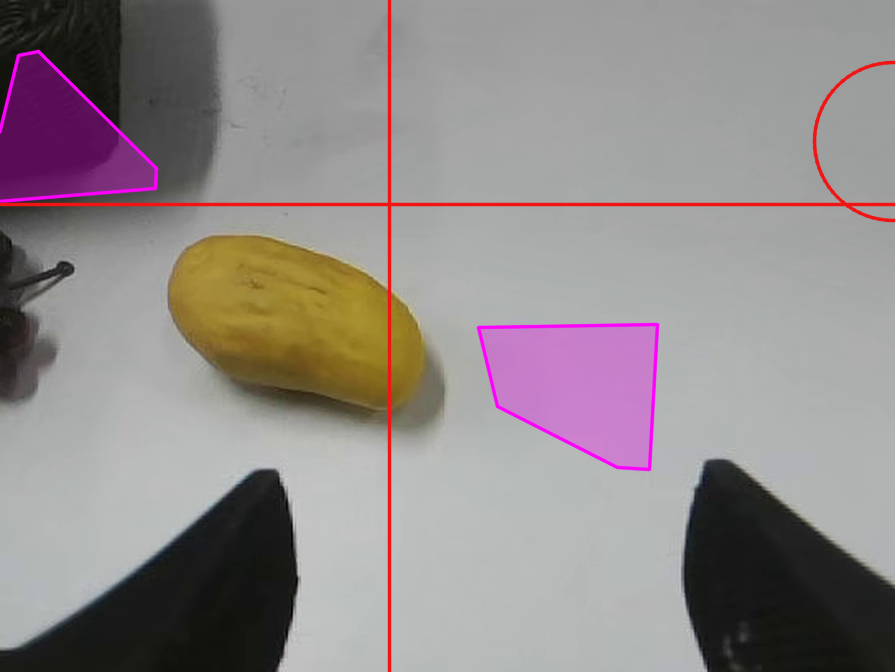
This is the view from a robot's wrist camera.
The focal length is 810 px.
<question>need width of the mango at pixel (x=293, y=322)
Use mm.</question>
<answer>I'd say 58 mm.</answer>
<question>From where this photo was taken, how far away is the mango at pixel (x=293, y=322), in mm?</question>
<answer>The depth is 315 mm.</answer>
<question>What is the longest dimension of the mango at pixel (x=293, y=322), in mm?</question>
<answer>My estimate is 105 mm.</answer>
